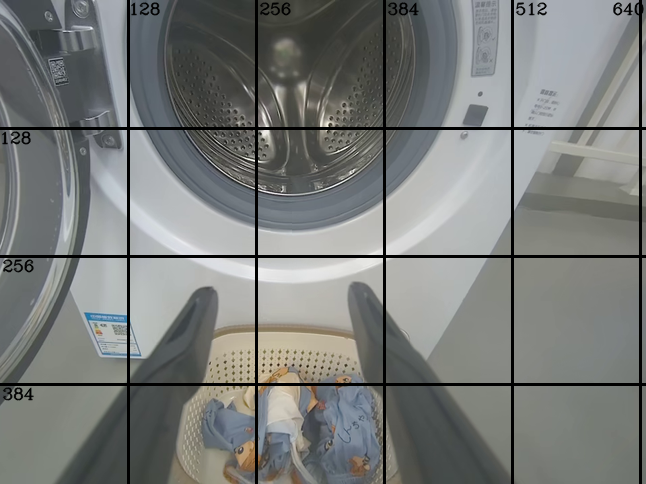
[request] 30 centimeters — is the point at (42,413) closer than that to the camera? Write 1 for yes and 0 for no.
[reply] 0
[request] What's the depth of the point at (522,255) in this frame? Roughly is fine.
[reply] Somewhere near 103 centimeters.
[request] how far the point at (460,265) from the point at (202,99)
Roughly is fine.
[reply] Approximately 39 centimeters.
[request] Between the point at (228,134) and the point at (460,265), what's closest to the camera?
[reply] That's the point at (228,134).
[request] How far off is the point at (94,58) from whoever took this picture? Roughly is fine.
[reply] Maybe 26 centimeters.
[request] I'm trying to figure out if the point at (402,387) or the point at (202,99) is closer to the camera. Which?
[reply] The nearer one is the point at (402,387).
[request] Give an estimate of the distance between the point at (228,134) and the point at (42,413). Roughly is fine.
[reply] ~50 centimeters
